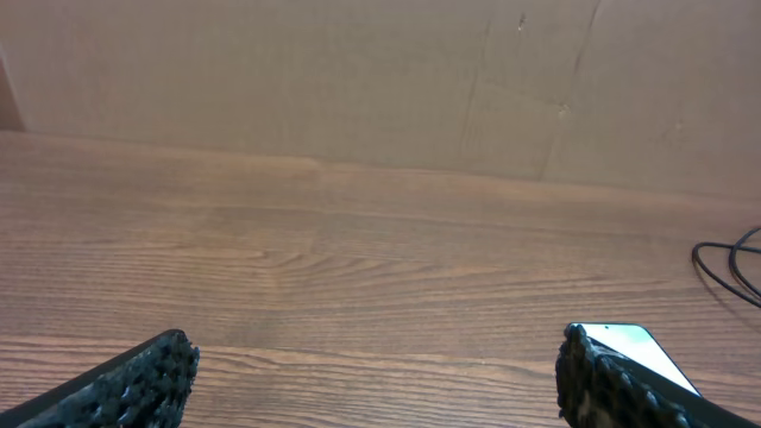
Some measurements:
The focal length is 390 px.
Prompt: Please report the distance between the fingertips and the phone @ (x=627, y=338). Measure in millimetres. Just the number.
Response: 325

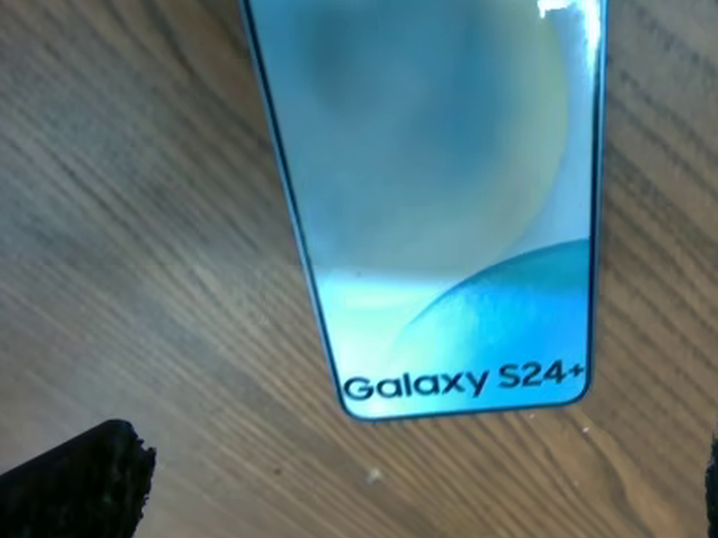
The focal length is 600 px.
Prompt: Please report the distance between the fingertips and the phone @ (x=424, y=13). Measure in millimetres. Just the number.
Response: 86

